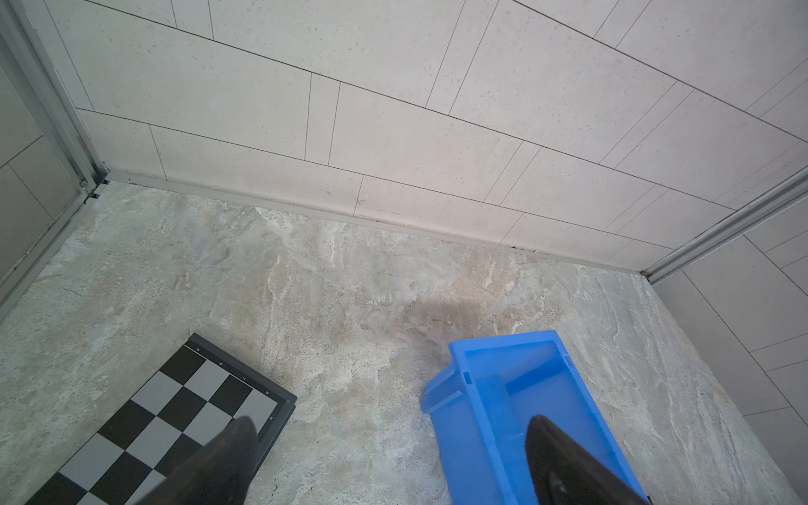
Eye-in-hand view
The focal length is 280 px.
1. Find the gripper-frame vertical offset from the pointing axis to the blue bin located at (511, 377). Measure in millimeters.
219 down
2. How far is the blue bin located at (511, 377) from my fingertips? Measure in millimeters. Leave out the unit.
344
